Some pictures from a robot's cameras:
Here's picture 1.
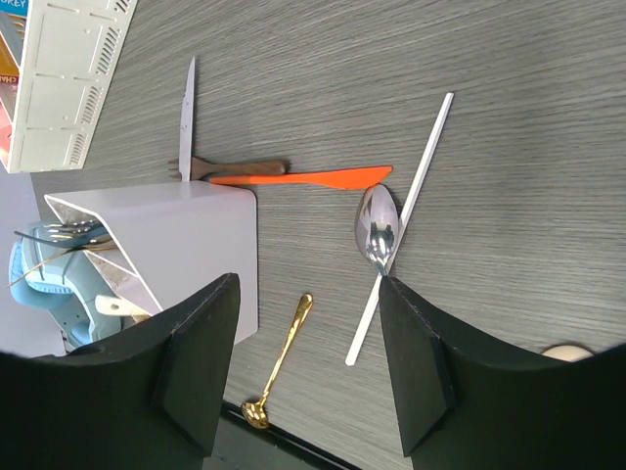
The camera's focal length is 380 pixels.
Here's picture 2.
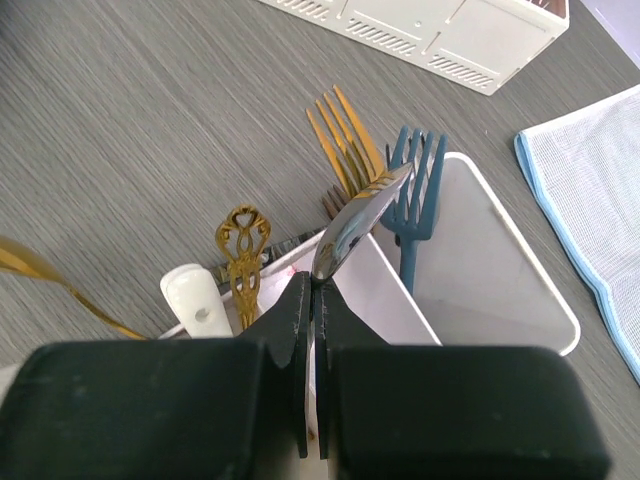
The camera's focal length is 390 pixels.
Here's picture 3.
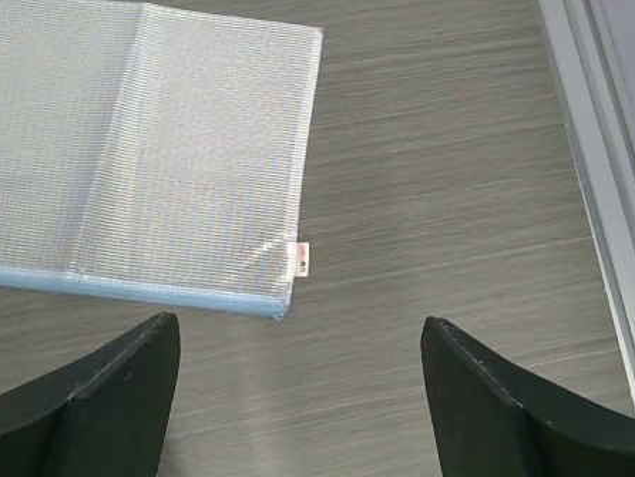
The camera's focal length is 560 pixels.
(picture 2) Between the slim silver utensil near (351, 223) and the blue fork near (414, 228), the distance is 1.7 in.
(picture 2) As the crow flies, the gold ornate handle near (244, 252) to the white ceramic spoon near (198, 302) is 1.1 in.
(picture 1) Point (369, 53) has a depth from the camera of 9.6 in.
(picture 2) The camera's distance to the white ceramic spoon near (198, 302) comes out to 5.9 in.
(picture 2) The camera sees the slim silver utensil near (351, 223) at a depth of 5.0 in.
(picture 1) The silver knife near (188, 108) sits 14.3 in from the camera.
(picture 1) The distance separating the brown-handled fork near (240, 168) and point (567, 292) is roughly 10.0 in.
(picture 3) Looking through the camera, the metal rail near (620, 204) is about 18.4 in away.
